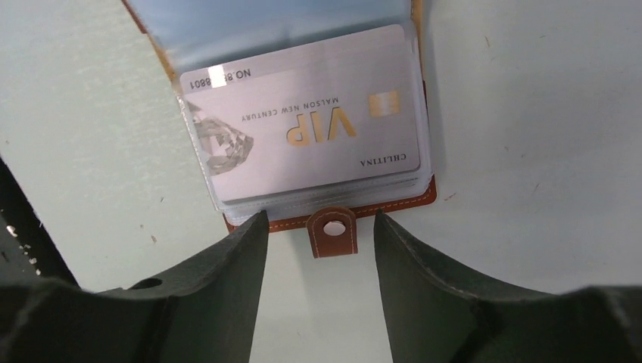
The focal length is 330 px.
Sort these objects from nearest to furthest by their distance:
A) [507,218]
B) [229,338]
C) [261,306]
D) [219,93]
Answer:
[229,338], [219,93], [507,218], [261,306]

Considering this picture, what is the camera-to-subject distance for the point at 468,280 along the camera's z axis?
75 millimetres

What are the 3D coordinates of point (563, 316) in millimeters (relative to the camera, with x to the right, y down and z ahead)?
(27, 15, 37)

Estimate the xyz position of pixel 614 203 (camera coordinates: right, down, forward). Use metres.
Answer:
(0.143, 0.011, 0.158)

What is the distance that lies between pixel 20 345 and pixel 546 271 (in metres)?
0.210

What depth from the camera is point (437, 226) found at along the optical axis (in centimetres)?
16.5

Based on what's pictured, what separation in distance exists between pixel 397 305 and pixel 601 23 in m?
0.137

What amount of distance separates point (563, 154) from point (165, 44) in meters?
0.179

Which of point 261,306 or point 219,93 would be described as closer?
point 219,93

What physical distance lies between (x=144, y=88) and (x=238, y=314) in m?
0.108

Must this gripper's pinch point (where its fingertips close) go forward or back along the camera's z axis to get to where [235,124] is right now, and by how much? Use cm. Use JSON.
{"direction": "back", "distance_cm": 1.9}

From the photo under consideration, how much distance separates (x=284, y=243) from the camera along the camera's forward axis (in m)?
0.171

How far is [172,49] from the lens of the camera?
12.6 cm

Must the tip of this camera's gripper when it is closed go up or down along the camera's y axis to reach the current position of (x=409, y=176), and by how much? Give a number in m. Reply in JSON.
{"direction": "up", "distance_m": 0.019}

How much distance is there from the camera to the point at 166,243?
173 mm

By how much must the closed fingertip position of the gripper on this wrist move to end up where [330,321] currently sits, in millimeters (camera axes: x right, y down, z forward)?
(5, 65, 41)

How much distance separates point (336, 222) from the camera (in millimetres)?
141

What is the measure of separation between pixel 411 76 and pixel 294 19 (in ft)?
0.158

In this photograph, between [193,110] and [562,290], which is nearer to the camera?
[193,110]

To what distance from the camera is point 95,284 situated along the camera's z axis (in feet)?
0.605

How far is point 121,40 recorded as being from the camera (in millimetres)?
135

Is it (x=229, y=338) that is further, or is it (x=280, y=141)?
(x=280, y=141)

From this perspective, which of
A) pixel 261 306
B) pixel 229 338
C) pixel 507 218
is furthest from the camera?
pixel 261 306

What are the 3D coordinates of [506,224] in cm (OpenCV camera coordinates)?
(9.3, 2.2, 16.4)

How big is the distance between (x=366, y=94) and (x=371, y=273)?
9.9cm

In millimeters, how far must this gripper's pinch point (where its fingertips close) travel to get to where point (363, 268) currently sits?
46

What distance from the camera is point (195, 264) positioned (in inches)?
3.41
